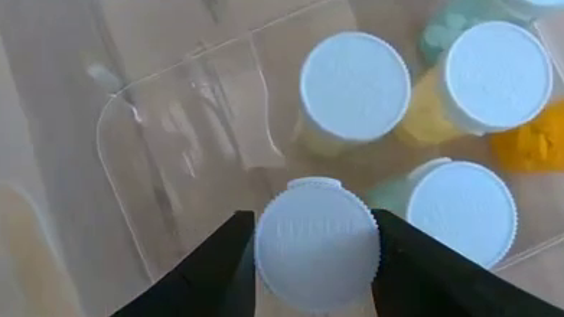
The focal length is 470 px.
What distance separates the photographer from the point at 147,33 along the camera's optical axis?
0.177 m

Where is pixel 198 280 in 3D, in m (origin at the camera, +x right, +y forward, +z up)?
(-0.013, 0.071, -0.019)

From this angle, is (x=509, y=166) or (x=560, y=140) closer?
(x=560, y=140)

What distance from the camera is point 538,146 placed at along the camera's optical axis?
0.500ft

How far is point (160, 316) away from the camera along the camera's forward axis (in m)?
0.061

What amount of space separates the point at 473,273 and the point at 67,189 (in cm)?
14.7

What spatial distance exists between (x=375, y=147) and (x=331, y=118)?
0.072 metres

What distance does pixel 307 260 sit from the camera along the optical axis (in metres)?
0.091

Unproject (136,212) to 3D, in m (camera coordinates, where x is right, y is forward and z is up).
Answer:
(-0.054, 0.171, -0.020)

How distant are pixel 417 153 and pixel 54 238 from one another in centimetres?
13.8

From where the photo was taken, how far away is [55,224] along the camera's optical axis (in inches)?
6.69

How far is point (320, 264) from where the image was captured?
9.1 centimetres

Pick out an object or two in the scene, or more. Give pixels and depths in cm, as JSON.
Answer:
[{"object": "white-capped medicine bottle", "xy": [318, 244], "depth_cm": 9.1}]

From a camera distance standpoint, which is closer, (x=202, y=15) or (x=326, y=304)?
(x=326, y=304)

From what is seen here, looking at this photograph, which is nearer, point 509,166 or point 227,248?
point 227,248

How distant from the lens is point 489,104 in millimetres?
111

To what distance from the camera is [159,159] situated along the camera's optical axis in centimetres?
17.3

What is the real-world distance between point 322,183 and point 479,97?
0.047 meters
